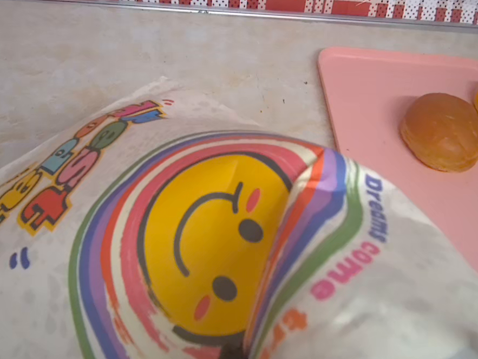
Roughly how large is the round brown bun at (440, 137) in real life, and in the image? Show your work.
Physical span ≈ 8.4 cm
Edge pixels: (420, 160), (469, 104)
Apparent span = sqrt((469 - 420)^2 + (160 - 104)^2) = 74 px
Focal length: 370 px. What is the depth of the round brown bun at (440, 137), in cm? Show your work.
Distance = focal length * physical span / apparent span = 370 * 8.4 / 74 = 42.0 cm
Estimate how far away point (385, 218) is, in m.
0.100
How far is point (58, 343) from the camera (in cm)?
12.5
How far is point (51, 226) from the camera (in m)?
0.156
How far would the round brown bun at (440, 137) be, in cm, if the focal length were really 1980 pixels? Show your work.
Distance = focal length * physical span / apparent span = 1980 * 8.4 / 74 = 224.8 cm
